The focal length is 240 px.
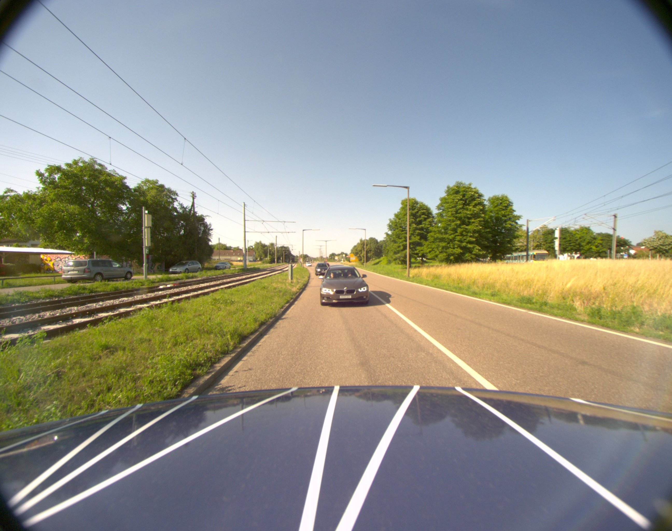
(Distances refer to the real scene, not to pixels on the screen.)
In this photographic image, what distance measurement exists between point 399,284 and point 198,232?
31.7 meters

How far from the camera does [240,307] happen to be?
7284 millimetres

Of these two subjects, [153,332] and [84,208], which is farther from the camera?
[84,208]

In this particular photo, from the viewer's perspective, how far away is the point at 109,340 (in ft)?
13.2

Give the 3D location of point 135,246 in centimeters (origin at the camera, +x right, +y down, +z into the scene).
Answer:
(-2472, -262, 2895)

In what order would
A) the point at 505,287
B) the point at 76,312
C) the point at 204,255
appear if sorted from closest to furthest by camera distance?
1. the point at 76,312
2. the point at 505,287
3. the point at 204,255

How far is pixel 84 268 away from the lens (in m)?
15.5

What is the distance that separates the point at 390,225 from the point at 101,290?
31.6 metres

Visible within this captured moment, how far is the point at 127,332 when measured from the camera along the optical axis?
14.6 ft

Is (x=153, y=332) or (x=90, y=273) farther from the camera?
(x=90, y=273)

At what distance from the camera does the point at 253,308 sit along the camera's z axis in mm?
7462

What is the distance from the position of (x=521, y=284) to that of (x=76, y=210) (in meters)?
36.8

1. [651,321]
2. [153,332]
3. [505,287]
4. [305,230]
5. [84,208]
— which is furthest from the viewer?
[305,230]

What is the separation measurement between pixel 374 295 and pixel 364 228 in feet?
137

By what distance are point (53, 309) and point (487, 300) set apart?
634 inches

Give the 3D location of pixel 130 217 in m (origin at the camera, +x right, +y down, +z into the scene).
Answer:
(-26.48, -6.43, 30.19)

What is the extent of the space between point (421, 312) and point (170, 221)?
39044 mm

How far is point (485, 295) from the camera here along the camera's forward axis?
10.7 meters

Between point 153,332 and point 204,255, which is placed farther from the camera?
point 204,255

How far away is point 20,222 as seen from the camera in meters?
23.2

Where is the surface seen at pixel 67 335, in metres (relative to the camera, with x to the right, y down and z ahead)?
(-5.38, 1.35, 4.71)

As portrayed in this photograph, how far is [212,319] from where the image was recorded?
588 cm

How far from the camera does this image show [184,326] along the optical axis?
5011 mm
